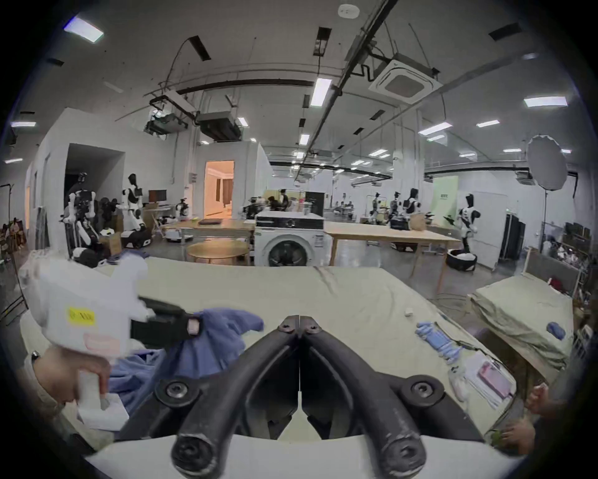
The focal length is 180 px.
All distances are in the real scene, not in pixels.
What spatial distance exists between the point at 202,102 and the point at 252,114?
300.9 cm

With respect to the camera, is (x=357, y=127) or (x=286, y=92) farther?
(x=357, y=127)

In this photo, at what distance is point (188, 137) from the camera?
467.6 centimetres

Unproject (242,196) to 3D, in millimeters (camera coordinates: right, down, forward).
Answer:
(-2049, -1574, 6092)

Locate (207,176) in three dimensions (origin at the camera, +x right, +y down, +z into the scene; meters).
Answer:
(-3.513, -2.436, 5.957)

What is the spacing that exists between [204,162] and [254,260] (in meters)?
5.967

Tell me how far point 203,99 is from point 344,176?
6738mm

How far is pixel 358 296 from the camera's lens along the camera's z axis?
30.30 inches

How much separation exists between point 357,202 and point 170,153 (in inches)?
308.28

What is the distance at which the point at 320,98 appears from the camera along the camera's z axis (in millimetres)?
3203

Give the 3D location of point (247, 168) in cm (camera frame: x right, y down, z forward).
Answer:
(-184.7, -256.5, 589.2)

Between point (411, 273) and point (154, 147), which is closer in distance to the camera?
point (411, 273)

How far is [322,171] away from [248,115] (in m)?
4.549

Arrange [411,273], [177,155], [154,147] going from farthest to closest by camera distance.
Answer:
[177,155] > [154,147] > [411,273]

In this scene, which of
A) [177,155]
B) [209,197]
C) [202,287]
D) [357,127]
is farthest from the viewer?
[357,127]

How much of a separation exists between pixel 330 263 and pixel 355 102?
280.75 inches

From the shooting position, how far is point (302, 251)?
156.4cm

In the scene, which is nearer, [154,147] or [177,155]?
[154,147]

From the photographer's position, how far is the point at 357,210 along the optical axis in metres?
7.628

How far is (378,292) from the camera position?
80.8 cm

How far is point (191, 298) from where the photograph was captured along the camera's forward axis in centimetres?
63.8

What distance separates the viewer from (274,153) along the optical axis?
8344mm

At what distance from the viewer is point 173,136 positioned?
4529mm
